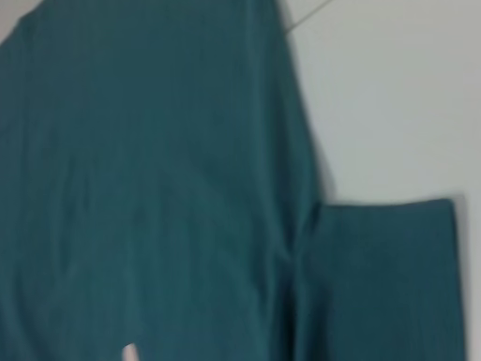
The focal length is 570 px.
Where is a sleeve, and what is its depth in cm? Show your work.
Pixel: (380, 340)
Opposite edges: (296, 325), (462, 318)
Size in pixels = sqrt((462 - 296)^2 + (325 - 318)^2) = 166 px
Real size ≈ 9.2 cm
Distance from the camera = focal length * real size / size in pixels = 570 * 9.2 / 166 = 31.6 cm
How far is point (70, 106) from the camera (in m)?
0.585
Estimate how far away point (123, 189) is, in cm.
48.7
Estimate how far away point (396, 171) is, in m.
0.323
